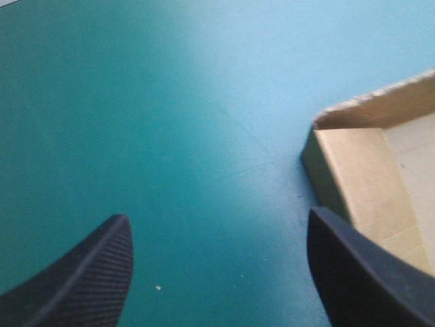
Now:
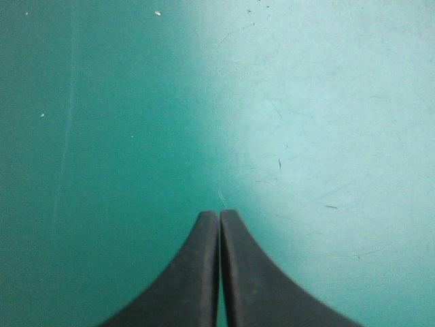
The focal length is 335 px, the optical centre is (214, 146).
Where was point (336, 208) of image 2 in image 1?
out of view
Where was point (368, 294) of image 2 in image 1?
out of view
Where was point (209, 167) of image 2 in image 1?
out of view
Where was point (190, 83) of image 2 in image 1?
out of view
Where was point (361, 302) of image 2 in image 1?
out of view
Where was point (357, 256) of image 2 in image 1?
out of view
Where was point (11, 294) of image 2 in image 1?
out of view
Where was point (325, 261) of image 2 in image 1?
out of view
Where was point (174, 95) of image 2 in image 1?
out of view
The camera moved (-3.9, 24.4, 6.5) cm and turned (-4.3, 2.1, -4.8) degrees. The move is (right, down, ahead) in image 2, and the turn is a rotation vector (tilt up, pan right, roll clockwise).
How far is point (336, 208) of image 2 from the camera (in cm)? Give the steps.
Match in image 1: out of view, so can't triangulate
Estimated depth ≈ 26.8 cm
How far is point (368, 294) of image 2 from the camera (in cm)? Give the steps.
Match in image 1: out of view, so can't triangulate
Estimated depth ≈ 25.6 cm
